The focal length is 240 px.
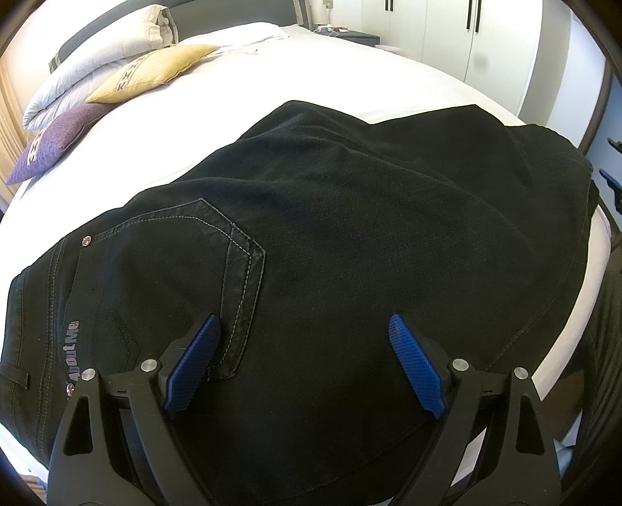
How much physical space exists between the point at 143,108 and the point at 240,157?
510 millimetres

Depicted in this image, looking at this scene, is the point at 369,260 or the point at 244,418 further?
the point at 369,260

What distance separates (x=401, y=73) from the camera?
411mm

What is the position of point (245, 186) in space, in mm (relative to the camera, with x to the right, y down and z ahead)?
(-43, -48, 162)

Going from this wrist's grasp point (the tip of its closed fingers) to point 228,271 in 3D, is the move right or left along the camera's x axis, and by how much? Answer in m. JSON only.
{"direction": "left", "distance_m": 0.045}

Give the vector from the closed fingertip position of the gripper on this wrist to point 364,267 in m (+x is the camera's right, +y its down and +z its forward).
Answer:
(0.033, -0.027, 0.003)

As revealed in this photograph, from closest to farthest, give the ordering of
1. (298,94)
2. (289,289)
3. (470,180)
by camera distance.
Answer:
(289,289) → (470,180) → (298,94)

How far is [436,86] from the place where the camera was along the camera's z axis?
37.0cm

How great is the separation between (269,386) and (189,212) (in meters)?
0.128

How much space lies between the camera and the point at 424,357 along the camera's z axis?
72 millimetres

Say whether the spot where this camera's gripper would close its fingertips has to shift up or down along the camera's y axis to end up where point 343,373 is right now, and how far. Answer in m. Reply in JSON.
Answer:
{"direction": "down", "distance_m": 0.022}

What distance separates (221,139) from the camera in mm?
252

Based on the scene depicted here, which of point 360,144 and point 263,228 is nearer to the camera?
point 263,228

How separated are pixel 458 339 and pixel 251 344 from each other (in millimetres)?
111

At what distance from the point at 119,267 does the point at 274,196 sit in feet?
0.401

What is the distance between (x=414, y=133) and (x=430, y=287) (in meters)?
0.172

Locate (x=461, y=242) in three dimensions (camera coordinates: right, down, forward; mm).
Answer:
(105, -8, 139)

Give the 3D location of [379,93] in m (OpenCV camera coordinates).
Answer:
(0.119, -0.262, 0.319)

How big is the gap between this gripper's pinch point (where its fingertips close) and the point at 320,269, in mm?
27

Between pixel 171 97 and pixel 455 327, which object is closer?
pixel 455 327

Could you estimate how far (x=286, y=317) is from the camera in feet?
0.398

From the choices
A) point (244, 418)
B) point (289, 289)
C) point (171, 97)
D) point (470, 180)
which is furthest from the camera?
point (171, 97)

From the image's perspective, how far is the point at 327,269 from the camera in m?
0.134

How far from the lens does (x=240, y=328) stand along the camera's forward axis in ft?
0.388

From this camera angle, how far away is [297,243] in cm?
14.4

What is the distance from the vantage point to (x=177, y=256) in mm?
142

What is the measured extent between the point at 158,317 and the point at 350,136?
0.207 m
